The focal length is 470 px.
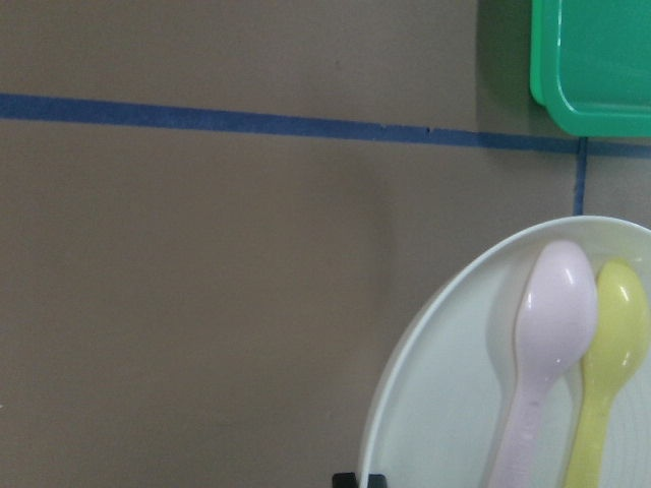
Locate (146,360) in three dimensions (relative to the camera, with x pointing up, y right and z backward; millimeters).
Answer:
(-56, -87, -231)

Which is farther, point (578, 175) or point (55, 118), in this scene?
point (578, 175)

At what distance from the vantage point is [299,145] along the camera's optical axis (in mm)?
249

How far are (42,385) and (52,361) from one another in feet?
0.04

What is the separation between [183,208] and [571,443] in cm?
20.3

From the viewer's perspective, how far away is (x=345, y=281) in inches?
10.55

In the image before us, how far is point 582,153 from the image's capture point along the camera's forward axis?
1.105ft

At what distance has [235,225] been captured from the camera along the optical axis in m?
0.24

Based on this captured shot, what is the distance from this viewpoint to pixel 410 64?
27.2 cm

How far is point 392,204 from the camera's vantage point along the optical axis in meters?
0.28

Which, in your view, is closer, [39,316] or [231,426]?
[39,316]

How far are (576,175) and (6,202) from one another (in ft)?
1.14

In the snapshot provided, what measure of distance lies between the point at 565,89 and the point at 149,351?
306 mm

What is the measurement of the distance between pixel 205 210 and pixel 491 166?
18.5 cm

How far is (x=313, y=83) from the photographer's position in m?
0.25

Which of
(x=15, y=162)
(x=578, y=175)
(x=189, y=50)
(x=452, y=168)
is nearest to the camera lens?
(x=15, y=162)

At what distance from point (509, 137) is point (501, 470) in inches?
8.23

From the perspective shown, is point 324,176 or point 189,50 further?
point 324,176

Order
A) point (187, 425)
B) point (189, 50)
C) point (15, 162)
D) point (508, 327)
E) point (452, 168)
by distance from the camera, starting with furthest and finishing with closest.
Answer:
point (452, 168) → point (187, 425) → point (189, 50) → point (15, 162) → point (508, 327)

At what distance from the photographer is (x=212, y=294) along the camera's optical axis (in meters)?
0.24

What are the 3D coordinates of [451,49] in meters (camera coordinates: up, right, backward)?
(0.118, 0.075, -0.282)

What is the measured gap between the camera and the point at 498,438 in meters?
0.18

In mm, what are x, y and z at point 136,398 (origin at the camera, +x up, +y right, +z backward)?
(-74, -92, -231)
